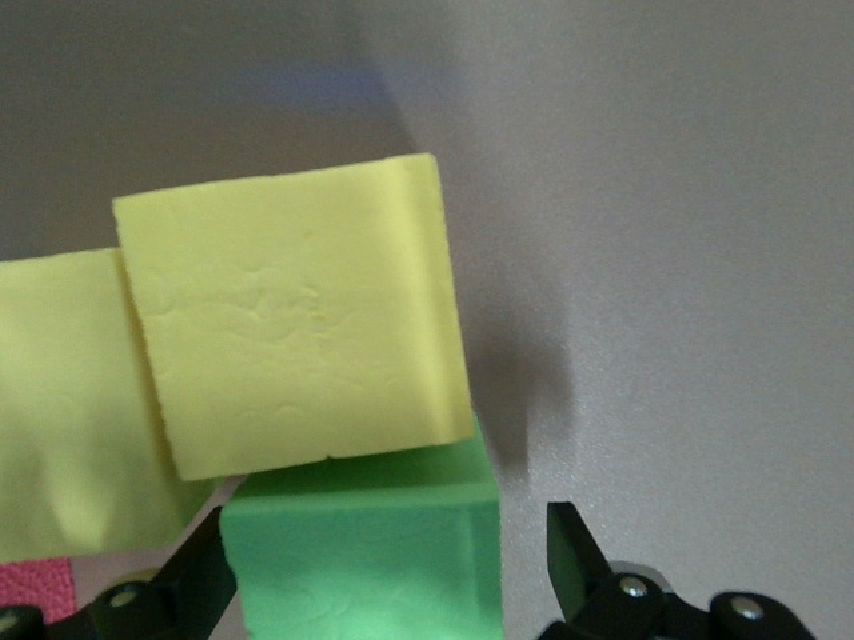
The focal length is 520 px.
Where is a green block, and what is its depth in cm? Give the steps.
Location: (371, 547)
Edges: (237, 579), (498, 535)
Span in pixels = sqrt((498 - 237)^2 + (579 - 535)^2) = 265 px
Physical span ≈ 5.6 cm
Depth = focal length * physical span / span in pixels = 520 * 5.6 / 265 = 11.0 cm
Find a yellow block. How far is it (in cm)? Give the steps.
Location: (295, 294)
Edges: (147, 339), (452, 294)
Span in pixels = sqrt((452 - 147)^2 + (339 - 294)^2) = 308 px
Physical span ≈ 6.2 cm
Depth = focal length * physical span / span in pixels = 520 * 6.2 / 308 = 10.5 cm
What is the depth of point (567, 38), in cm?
14.8
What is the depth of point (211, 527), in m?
0.132
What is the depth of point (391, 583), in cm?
11.0
